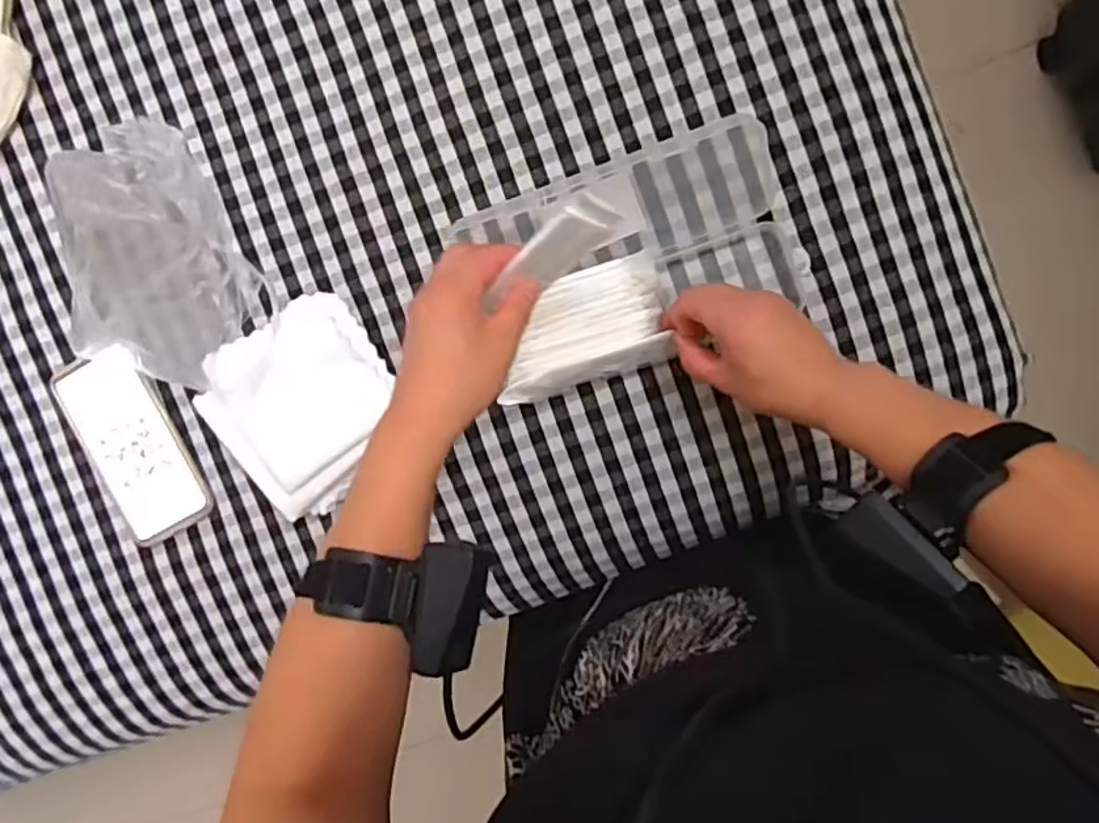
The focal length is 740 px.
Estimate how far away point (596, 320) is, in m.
0.531
